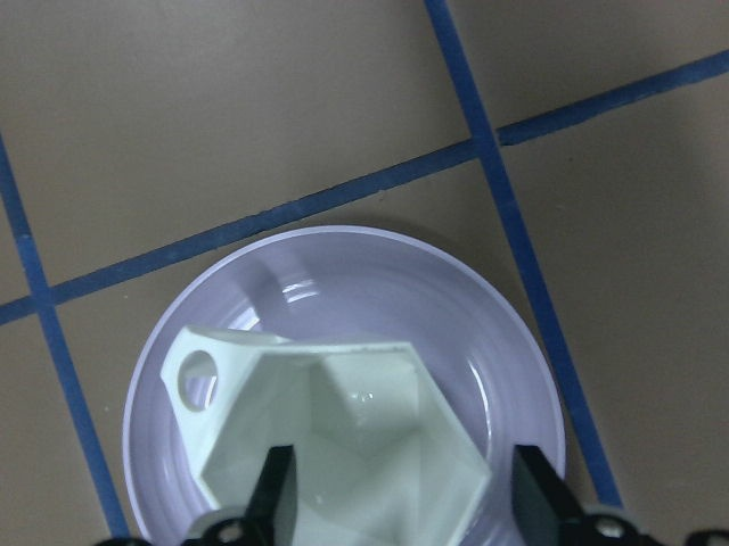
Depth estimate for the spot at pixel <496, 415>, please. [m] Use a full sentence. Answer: The camera sees the spot at pixel <496, 415> at a depth of 0.252 meters.
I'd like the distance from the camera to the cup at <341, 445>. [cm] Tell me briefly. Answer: The cup at <341, 445> is at a depth of 23.2 centimeters.
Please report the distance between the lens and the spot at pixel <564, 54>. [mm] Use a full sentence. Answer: In camera coordinates, the spot at pixel <564, 54> has a depth of 258 millimeters.
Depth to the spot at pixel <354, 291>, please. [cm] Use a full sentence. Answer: The spot at pixel <354, 291> has a depth from the camera of 25.9 centimeters.
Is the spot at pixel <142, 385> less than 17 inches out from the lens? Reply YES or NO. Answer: YES
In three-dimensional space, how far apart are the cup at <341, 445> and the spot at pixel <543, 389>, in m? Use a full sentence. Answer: Measured point to point, the cup at <341, 445> and the spot at pixel <543, 389> are 0.095 meters apart.
